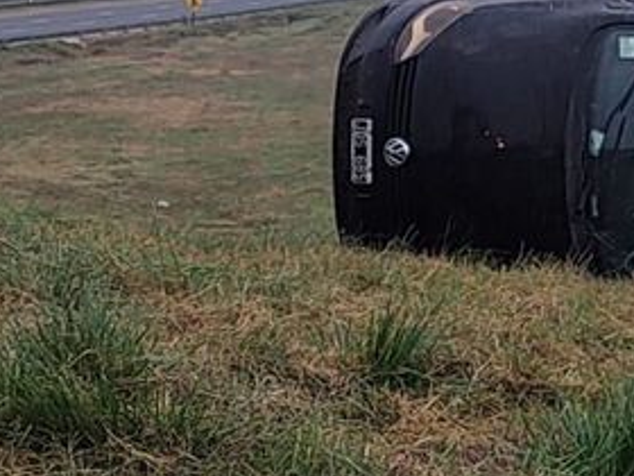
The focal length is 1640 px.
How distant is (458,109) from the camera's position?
8.38 metres

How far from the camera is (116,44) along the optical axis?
55302 mm

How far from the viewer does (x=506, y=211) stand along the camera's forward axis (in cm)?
835

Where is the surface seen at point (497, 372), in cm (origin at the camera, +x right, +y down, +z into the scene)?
(53, 39, 482)

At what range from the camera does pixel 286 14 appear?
236ft

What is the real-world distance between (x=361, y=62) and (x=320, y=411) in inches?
184

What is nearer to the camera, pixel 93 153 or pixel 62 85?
pixel 93 153

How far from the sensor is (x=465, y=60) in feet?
27.7

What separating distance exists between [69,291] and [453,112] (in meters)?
3.31

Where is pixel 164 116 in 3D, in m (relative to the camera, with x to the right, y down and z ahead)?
(-3.50, -2.78, 37.73)

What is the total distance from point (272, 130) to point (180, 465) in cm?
3087

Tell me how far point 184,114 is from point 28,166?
9642mm

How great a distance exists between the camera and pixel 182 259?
6995 mm

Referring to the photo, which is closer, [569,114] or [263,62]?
[569,114]

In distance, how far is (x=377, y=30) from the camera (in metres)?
8.88

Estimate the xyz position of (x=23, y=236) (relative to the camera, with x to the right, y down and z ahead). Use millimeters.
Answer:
(-1383, -7, 7818)

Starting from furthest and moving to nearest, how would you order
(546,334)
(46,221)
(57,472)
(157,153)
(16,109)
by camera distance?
(16,109) > (157,153) > (46,221) > (546,334) > (57,472)

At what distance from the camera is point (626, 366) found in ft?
16.8

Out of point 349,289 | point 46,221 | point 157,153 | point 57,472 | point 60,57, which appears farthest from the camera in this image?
point 60,57

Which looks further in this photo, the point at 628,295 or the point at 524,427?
the point at 628,295

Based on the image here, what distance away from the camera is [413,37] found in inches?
338

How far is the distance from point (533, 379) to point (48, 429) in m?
1.58

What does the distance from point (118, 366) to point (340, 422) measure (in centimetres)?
61
